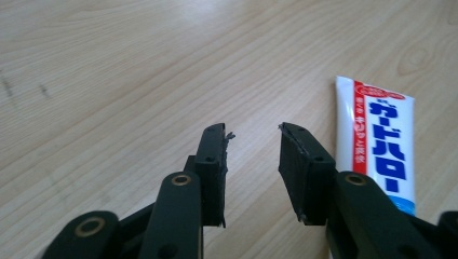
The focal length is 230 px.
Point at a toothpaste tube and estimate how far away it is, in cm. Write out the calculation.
Pixel: (374, 153)
Endpoints: (337, 145), (412, 145)
Span in pixels = 412 − 337 = 75 px
Real span ≈ 4.7 cm
Distance = focal length × real span / span in pixels = 230 × 4.7 / 75 = 14.4 cm
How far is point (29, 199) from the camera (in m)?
0.144
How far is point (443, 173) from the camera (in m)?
0.162
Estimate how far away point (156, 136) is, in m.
0.165
